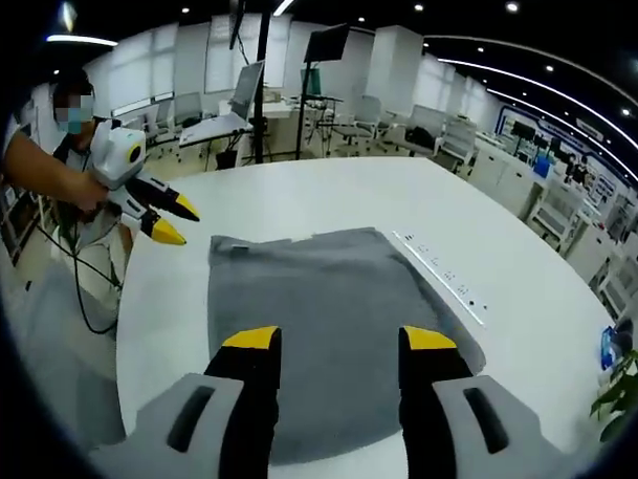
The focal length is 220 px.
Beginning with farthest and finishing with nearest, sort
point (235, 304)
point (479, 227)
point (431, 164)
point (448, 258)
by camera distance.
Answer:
point (431, 164)
point (479, 227)
point (448, 258)
point (235, 304)

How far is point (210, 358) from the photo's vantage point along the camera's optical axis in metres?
0.232

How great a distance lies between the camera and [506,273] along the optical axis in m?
0.380

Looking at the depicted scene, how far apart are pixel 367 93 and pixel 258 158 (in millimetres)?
4065

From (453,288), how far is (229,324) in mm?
377

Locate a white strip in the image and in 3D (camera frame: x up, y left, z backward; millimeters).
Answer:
(442, 275), at (-70, -235, -374)

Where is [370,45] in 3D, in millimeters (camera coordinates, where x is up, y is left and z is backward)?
(4318, -1065, -3436)

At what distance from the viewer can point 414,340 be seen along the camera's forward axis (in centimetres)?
8.5

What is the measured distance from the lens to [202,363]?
0.225 meters

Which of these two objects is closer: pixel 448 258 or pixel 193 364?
pixel 193 364

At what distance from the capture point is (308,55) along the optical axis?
145.9 centimetres

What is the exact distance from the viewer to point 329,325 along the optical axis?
0.952 feet

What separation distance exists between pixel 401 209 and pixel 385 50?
4.415 metres

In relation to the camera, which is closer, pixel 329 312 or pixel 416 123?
pixel 329 312

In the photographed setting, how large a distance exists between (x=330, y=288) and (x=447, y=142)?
2.766 metres

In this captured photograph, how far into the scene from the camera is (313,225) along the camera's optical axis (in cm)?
46.5

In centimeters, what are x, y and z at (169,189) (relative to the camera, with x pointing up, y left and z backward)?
(7.4, 23.2, -27.9)

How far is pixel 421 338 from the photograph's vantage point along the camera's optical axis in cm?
8.6
